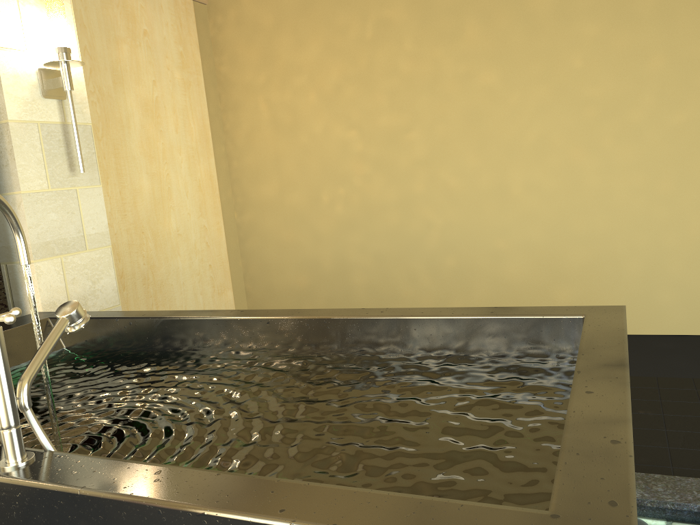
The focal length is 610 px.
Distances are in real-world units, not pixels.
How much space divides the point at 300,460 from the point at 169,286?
3036 millimetres

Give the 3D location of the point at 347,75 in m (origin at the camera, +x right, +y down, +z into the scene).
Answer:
(-0.02, -1.22, 4.15)

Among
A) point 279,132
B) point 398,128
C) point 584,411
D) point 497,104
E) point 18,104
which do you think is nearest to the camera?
point 584,411

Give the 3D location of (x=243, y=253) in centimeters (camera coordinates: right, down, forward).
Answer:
(-84, 1, 474)

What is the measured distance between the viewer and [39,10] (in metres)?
2.78

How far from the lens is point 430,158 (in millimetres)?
4018

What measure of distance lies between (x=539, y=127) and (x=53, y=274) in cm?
282

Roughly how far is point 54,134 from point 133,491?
2423mm

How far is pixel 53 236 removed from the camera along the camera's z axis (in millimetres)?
2798

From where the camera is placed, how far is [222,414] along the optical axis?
55.6 inches

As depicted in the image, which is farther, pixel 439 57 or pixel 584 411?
pixel 439 57

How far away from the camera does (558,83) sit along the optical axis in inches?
143

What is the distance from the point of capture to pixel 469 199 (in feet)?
13.0

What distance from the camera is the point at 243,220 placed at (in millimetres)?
4683

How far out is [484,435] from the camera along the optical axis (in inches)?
45.6

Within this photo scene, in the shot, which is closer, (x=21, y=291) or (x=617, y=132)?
(x=21, y=291)

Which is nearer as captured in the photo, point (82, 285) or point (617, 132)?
point (82, 285)

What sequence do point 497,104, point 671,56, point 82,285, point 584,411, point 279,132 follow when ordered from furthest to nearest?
point 279,132 → point 497,104 → point 671,56 → point 82,285 → point 584,411

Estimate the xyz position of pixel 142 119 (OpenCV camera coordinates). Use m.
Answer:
(-1.31, -0.84, 3.82)

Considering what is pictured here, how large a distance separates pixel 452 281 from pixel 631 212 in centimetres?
118

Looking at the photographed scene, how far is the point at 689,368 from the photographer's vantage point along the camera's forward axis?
307 centimetres

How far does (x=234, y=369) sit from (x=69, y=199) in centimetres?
163

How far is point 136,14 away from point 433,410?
3.47 meters
